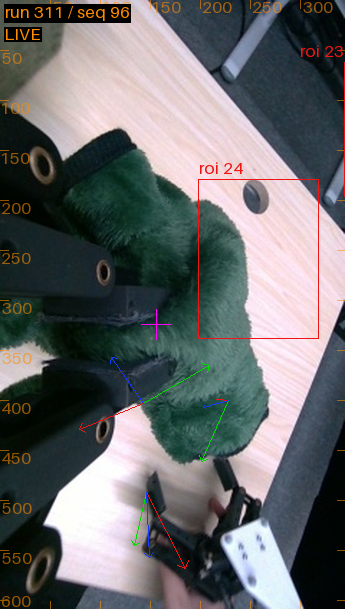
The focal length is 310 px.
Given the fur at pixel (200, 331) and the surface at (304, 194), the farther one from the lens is the surface at (304, 194).
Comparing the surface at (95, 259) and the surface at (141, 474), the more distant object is the surface at (141, 474).
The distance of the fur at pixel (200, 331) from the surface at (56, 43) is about 37.3cm.
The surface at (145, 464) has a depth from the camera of 36.7cm.
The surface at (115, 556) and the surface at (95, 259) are 41.0cm apart.
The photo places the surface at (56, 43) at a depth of 31.4cm.
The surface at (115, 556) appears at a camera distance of 34.8cm.
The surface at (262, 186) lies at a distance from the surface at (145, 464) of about 41.2cm.
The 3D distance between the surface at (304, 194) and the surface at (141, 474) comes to 47.1cm.
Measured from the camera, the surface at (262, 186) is 46.3cm away.
